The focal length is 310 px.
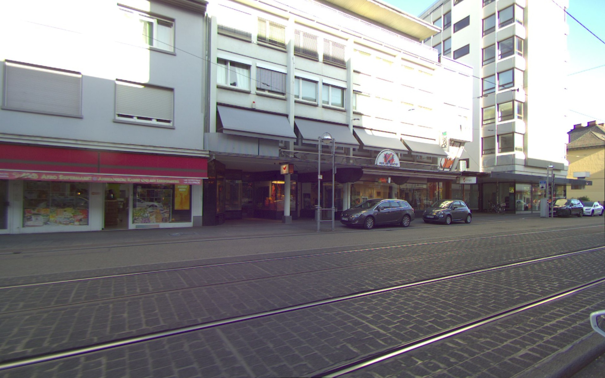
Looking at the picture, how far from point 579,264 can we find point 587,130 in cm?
6815

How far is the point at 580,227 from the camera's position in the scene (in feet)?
49.6

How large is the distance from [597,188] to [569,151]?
6.25 m

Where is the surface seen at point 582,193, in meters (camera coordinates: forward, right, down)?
(45.94, 41.05, 0.39)

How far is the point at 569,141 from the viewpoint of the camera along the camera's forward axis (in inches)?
1881

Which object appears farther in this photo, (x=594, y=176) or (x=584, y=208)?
(x=594, y=176)

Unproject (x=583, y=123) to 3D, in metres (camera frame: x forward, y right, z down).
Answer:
(58.48, 52.59, -12.20)

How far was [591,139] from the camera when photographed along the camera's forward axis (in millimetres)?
45835

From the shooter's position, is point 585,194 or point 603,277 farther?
point 585,194

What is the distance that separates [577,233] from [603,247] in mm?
4462

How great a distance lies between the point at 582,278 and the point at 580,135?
56.9m

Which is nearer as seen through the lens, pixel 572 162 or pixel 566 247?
pixel 566 247

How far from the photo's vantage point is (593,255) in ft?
25.2

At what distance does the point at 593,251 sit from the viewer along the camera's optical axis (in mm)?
8448

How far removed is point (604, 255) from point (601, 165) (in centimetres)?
5106

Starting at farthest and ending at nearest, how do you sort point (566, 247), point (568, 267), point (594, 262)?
point (566, 247) > point (594, 262) > point (568, 267)

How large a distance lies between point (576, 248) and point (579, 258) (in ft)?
6.89

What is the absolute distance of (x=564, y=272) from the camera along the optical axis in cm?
610

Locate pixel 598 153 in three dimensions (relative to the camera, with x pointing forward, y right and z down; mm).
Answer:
(44813, 42382, -5263)

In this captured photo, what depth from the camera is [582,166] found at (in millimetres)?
45951

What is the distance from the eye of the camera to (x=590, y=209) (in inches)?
1224

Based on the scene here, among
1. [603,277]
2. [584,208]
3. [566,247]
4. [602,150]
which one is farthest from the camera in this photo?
[602,150]

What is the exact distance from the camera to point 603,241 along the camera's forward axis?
34.0 ft
